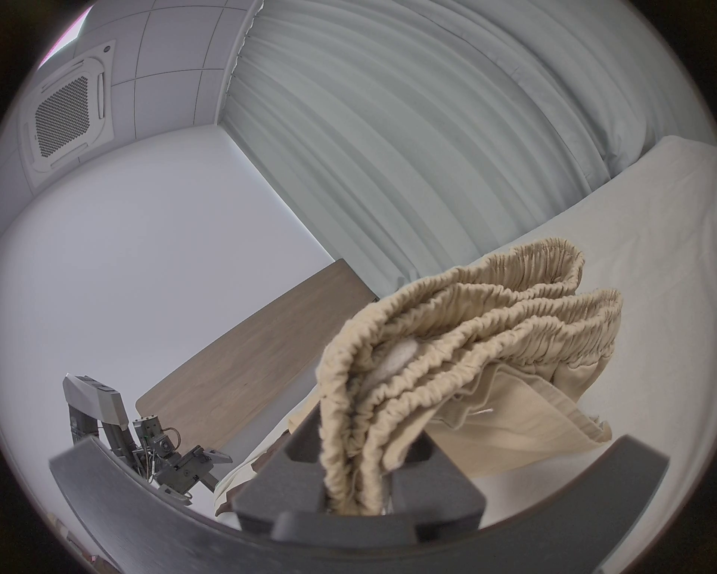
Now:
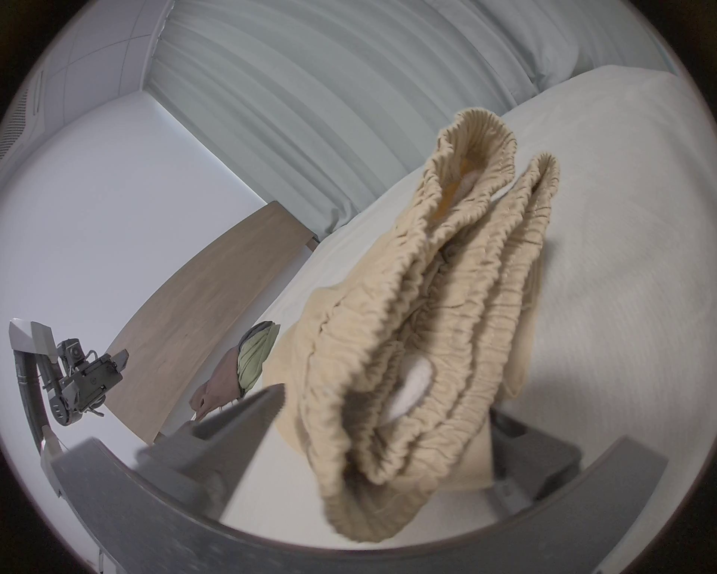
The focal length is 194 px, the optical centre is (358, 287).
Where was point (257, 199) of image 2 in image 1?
[326, 255]
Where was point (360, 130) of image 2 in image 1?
[435, 206]
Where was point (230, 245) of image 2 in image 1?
[297, 301]
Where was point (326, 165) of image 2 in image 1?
[397, 235]
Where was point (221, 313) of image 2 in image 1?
[282, 368]
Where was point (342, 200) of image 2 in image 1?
[408, 269]
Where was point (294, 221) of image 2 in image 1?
[358, 281]
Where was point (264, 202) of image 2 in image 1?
[332, 259]
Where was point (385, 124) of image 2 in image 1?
[460, 203]
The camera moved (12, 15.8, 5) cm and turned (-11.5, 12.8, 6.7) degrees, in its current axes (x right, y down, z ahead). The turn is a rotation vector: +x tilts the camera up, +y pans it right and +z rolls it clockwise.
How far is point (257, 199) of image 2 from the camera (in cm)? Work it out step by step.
In image 1: (326, 255)
Lens distortion: too large to triangulate
Depth by eye ≈ 121.8 cm
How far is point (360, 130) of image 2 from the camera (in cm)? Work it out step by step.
In image 1: (435, 206)
Lens distortion: too large to triangulate
Depth by eye ≈ 79.5 cm
